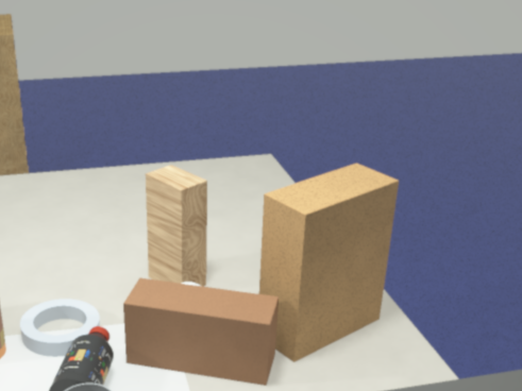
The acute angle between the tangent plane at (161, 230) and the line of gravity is 0 deg.
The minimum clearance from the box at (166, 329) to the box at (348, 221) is 0.4 in.
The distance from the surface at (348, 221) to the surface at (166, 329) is 11.0 in.
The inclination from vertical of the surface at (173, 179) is 89 deg.
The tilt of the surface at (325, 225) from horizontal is 90 deg.
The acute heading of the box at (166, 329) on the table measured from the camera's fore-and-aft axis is 81 deg.
